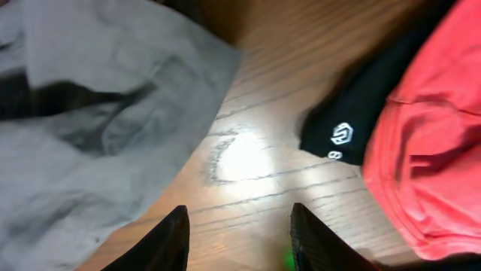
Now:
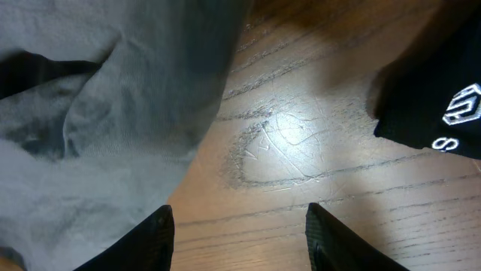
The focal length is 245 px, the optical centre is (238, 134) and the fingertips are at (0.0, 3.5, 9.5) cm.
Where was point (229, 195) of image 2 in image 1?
[203, 191]
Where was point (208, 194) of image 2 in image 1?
[188, 190]
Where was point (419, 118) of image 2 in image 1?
[321, 139]
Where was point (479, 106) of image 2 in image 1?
[349, 135]
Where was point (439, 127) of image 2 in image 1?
[330, 145]
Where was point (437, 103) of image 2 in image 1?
[328, 131]
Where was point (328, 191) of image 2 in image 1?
[273, 188]
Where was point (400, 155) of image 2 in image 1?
[314, 163]
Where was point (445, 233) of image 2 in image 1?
[343, 216]
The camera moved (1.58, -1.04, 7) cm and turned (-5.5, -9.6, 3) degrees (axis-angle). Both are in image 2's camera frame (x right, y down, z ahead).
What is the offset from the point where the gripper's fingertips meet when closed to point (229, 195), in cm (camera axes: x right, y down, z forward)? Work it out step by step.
Match in image 1: (203, 191)
Lens distortion: small
Without the rotation = (203, 191) rotated by (5.5, 9.6, -3) degrees = (247, 167)
Shift in y = 167 - 195 = -28 px
Pixels from centre = 167 - 134 = 33 px
Depth = (focal length · move down - pixels from centre · move ahead) / shift = (245 · (-1.04) - 33 · 7) / (-28) = (-254.8 - 231) / (-28) = -485.8 / (-28) = 17.4 cm
Right of the camera = (x - centre x) · depth / focal length = (229 - 238) · 17.4 / 245 = -0.6 cm
Down from the camera = (y - centre y) · depth / focal length = (195 - 134) · 17.4 / 245 = 4.3 cm
Offset = (right, down, depth) - fingertips = (-0.6, 4.3, 17.4) - (0.0, 3.5, 9.5) = (-0.6, 0.8, 7.9) cm
Would closing now pinch that exact spot? no
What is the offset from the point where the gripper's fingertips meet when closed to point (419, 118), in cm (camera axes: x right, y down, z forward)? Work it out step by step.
Match in image 1: (321, 139)
Lens distortion: small
Without the rotation = (321, 139) rotated by (5.5, 9.6, -3) degrees = (370, 109)
Shift in x = 370 - 419 = -49 px
Pixels from centre = 370 - 238 = 132 px
Depth = (focal length · move right - pixels from centre · move ahead) / shift = (245 · 1.58 - 132 · 7) / (-49) = (387.1 - 924) / (-49) = -536.9 / (-49) = 11.0 cm
Right of the camera ≈ 8.3 cm
Down from the camera ≈ -0.7 cm
Offset = (right, down, depth) - fingertips = (8.3, -0.7, 11.0) - (0.0, 3.5, 9.5) = (8.3, -4.2, 1.5) cm
Would closing now pinch that exact spot? no
